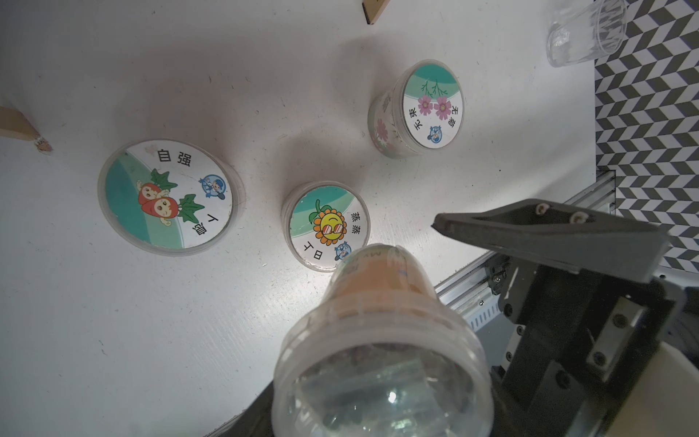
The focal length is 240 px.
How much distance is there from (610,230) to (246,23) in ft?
1.098

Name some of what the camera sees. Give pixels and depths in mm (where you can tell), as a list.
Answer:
- sunflower-lid tub (326, 227): 238 mm
- seed container (377, 341)
- radish-lid tub (165, 197): 181 mm

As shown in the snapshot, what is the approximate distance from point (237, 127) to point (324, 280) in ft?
0.655

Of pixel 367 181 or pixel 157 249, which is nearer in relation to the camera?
pixel 157 249

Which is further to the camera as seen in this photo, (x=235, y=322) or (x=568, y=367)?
(x=235, y=322)

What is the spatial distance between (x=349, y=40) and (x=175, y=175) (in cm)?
23.9

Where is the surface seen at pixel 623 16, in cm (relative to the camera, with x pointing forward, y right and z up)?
(36.4, 37.2, 30.6)

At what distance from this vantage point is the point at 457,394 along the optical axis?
0.072 metres

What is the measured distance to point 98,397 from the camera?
257 mm

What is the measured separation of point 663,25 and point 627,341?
608mm

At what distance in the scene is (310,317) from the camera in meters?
0.076

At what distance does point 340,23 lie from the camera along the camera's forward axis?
0.284m

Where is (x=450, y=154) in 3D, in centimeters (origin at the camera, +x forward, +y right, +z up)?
(38.3, 12.3, 11.7)

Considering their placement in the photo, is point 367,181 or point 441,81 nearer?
point 441,81

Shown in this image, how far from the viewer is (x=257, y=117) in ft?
0.881

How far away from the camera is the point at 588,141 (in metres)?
0.514

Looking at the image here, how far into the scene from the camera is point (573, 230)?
100 millimetres

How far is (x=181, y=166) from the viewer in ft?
0.598
